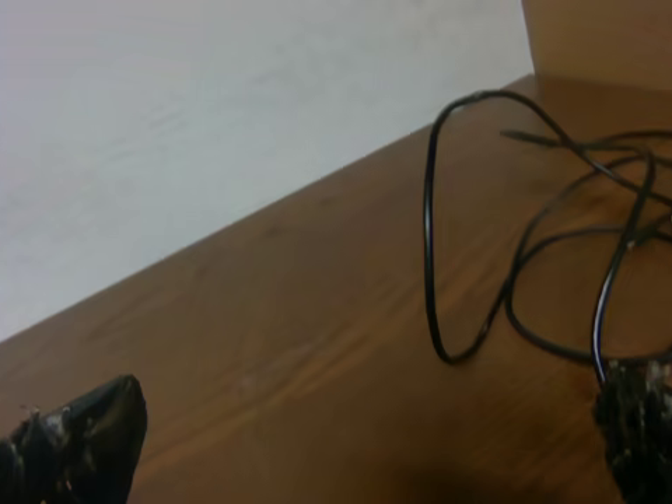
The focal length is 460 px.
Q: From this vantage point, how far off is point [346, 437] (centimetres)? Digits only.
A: 28.2
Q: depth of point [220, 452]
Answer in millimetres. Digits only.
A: 310
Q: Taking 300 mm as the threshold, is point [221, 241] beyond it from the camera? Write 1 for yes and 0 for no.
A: 1
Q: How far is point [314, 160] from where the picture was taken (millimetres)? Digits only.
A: 619
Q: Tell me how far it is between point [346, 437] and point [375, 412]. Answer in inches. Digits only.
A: 0.9
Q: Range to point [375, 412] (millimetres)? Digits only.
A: 289
